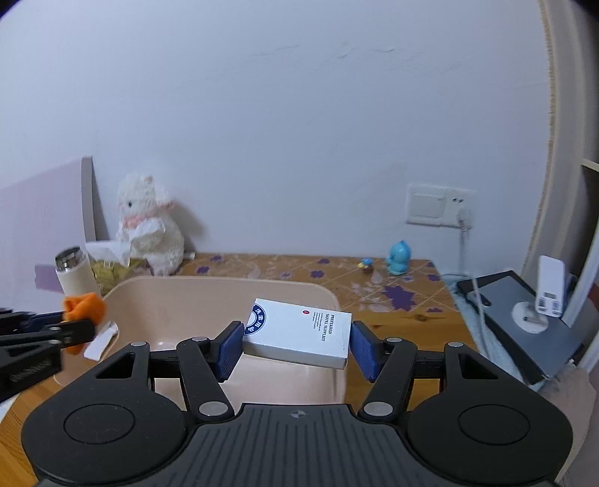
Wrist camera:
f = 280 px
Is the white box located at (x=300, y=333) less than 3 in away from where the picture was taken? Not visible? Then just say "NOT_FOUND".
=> No.
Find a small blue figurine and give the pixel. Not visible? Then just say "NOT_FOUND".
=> (x=399, y=256)
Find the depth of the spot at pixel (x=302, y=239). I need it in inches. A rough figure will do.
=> 25
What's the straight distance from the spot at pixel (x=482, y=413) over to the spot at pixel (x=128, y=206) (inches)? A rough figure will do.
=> 25
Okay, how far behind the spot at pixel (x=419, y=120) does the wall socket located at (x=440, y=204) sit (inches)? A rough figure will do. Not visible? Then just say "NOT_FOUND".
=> 3
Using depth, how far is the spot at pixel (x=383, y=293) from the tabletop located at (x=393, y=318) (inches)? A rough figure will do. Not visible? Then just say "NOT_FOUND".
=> 3
